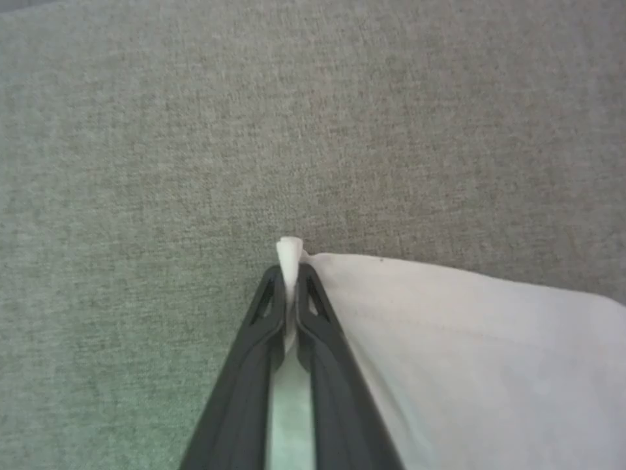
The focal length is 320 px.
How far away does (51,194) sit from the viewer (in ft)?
0.349

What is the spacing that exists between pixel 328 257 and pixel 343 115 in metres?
0.050

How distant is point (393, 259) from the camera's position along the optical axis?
0.350ft

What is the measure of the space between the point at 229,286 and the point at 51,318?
0.060 metres

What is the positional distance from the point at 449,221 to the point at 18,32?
0.179 meters

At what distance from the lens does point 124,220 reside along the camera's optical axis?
0.106 m

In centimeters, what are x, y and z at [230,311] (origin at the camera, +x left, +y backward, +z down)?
(2.7, -10.4, 2.5)

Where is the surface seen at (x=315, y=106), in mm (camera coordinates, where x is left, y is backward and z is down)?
(-1, -112, -45)

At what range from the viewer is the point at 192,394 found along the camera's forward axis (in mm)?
101

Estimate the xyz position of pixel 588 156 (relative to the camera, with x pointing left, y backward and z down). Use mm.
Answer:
(-98, -113, -28)

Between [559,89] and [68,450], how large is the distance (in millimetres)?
210

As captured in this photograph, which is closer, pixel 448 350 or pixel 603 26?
pixel 448 350

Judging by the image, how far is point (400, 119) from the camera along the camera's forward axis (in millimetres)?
112

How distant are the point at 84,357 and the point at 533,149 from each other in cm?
16.7

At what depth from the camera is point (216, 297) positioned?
0.104 metres

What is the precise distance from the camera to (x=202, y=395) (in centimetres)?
10.1

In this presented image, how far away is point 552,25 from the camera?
4.75 inches

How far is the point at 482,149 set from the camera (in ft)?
0.366

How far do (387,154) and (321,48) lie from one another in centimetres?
4.7
